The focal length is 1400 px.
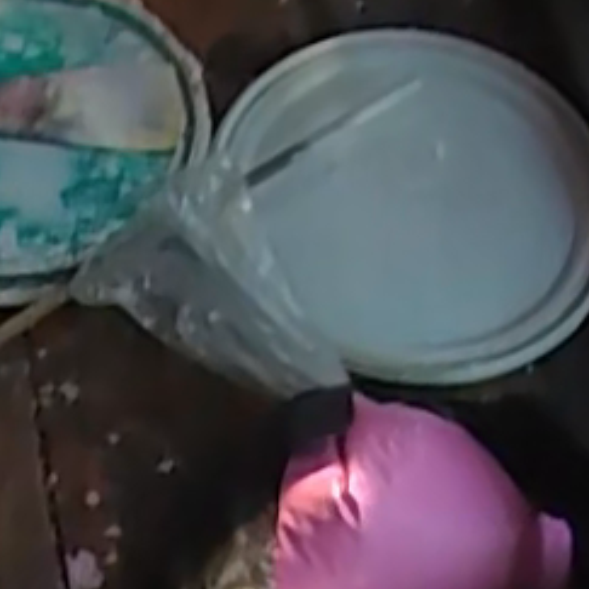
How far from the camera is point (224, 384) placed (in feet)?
1.859

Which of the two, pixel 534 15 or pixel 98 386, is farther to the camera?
pixel 534 15

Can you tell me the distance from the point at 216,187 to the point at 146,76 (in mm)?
138

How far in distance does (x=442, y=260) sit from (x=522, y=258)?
3.5cm

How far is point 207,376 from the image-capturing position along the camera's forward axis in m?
0.568

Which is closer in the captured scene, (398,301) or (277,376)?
(277,376)

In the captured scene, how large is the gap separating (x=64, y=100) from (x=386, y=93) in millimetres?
149

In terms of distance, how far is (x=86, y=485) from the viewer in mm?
567

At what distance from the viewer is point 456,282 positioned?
0.624 meters

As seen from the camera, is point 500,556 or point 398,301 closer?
point 500,556

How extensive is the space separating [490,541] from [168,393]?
0.494ft

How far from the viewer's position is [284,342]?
1.779ft

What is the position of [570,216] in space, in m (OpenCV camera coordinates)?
(0.123, -0.035, 0.637)

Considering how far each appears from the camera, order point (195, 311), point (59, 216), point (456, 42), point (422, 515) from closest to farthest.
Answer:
point (422, 515) < point (195, 311) < point (59, 216) < point (456, 42)

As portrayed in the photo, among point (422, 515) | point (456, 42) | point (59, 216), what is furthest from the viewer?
point (456, 42)

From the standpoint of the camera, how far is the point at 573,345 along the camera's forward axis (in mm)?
612

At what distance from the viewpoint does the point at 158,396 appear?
0.579 meters

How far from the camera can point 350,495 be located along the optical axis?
1.599 feet

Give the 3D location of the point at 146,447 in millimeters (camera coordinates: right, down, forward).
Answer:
(-61, 63, 577)

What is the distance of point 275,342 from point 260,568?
0.098 meters

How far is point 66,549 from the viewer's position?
0.553 metres

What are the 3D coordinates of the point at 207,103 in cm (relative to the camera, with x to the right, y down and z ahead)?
(-4.1, -9.0, 65.8)

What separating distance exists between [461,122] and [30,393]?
23.5 cm
